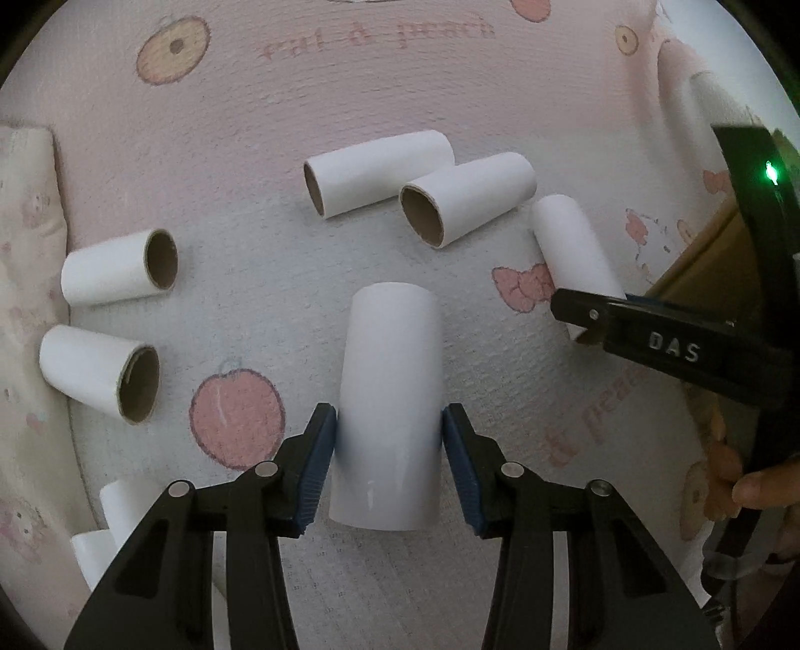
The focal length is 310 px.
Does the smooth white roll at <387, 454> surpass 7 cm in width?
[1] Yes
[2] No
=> 2
